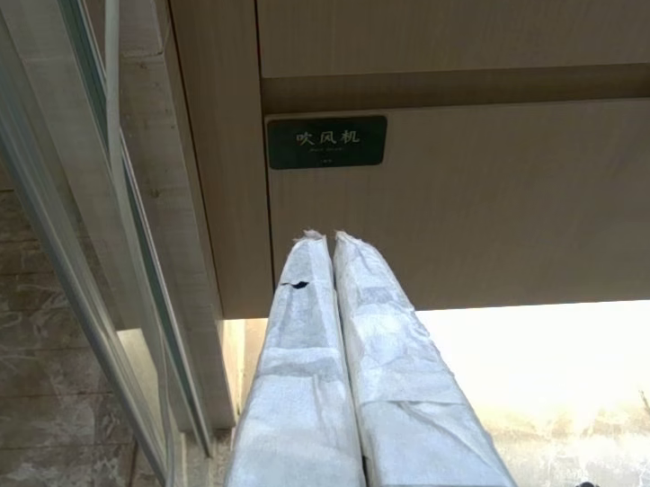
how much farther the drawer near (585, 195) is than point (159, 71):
7 in
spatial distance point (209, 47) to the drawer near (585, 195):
15 in
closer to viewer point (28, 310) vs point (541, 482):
point (541, 482)
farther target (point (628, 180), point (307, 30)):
point (628, 180)
